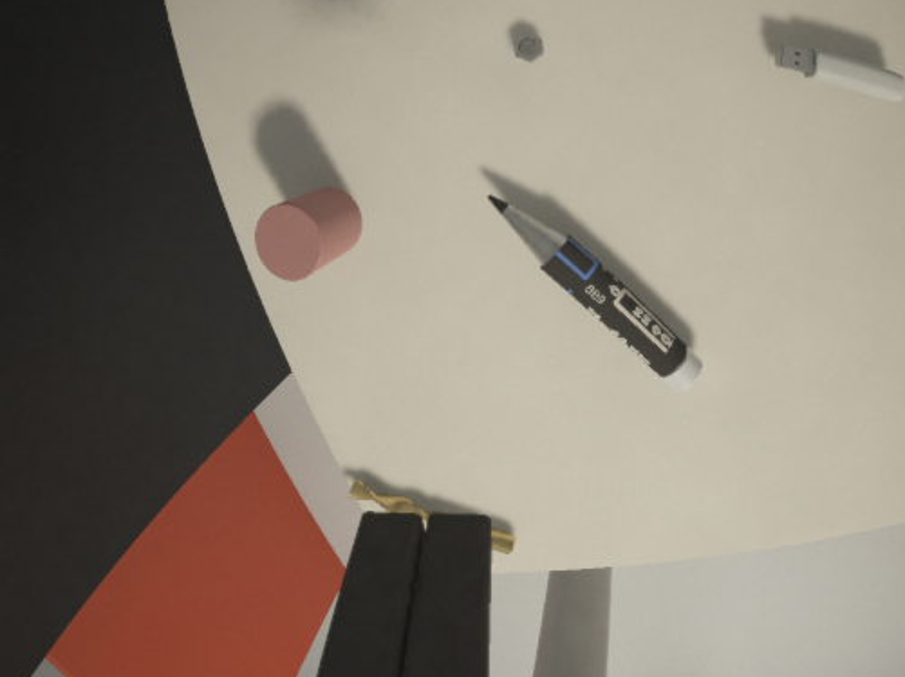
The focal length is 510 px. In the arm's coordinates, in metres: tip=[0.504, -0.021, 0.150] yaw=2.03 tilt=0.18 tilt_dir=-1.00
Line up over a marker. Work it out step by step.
Marker: pixel (606, 298)
Going straight down, the gripper lands at: (514, 319)
Offset right in the picture ≈ 0.035 m
Offset up in the picture ≈ 0.018 m
Picture right, in the arm's axes = (cos(yaw), sin(yaw)) = (cos(2.03), sin(2.03)) = (-0.443, 0.896)
Picture up, in the arm's axes = (-sin(yaw), cos(yaw)) = (-0.896, -0.443)
Move = offset right * picture right + offset up * picture up = 0.035 * (-0.443, 0.896) + 0.018 * (-0.896, -0.443) = (-0.032, 0.023) m
Goal = tip + move = (0.504, -0.021) + (-0.032, 0.023) = (0.472, 0.002) m
Distance to move = sqrt((-0.032)^2 + 0.023^2) = 0.039 m
Lined up to begin with (within 0.02 m)? 0.039 >= 0.02, so no
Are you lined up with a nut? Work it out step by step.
Nut: pixel (521, 40)
Going straight down, the gripper lands at: (514, 319)
Offset right in the picture ≈ 0.001 m
Offset up in the picture ≈ 0.109 m
Picture right, in the arm's axes = (cos(yaw), sin(yaw)) = (cos(2.03), sin(2.03)) = (-0.443, 0.896)
Picture up, in the arm's axes = (-sin(yaw), cos(yaw)) = (-0.896, -0.443)
Move = offset right * picture right + offset up * picture up = 0.001 * (-0.443, 0.896) + 0.109 * (-0.896, -0.443) = (-0.098, -0.047) m
Goal = tip + move = (0.504, -0.021) + (-0.098, -0.047) = (0.406, -0.068) m
Distance to move = sqrt((-0.098)^2 + (-0.047)^2) = 0.109 m
Lined up (within 0.02 m)? 0.109 >= 0.02, so no
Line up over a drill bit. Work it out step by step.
Drill bit: pixel (407, 504)
Going straight down, the gripper lands at: (514, 319)
Offset right in the picture ≈ -0.055 m
Offset up in the picture ≈ -0.106 m
Picture right, in the arm's axes = (cos(yaw), sin(yaw)) = (cos(2.03), sin(2.03)) = (-0.443, 0.896)
Picture up, in the arm's axes = (-sin(yaw), cos(yaw)) = (-0.896, -0.443)
Move = offset right * picture right + offset up * picture up = -0.055 * (-0.443, 0.896) + (-0.106) * (-0.896, -0.443) = (0.119, -0.002) m
Goal = tip + move = (0.504, -0.021) + (0.119, -0.002) = (0.623, -0.023) m
Distance to move = sqrt(0.119^2 + (-0.002)^2) = 0.119 m
Lined up to begin with (within 0.02 m)? 0.119 >= 0.02, so no
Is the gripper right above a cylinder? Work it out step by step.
Cylinder: pixel (307, 231)
Going straight down, the gripper lands at: (514, 319)
Offset right in the picture ≈ -0.069 m
Offset up in the picture ≈ 0.044 m
Picture right, in the arm's axes = (cos(yaw), sin(yaw)) = (cos(2.03), sin(2.03)) = (-0.443, 0.896)
Picture up, in the arm's axes = (-sin(yaw), cos(yaw)) = (-0.896, -0.443)
Move = offset right * picture right + offset up * picture up = -0.069 * (-0.443, 0.896) + 0.044 * (-0.896, -0.443) = (-0.009, -0.081) m
Goal = tip + move = (0.504, -0.021) + (-0.009, -0.081) = (0.495, -0.102) m
Distance to move = sqrt((-0.009)^2 + (-0.081)^2) = 0.081 m
Lined up (within 0.02 m)? 0.081 >= 0.02, so no
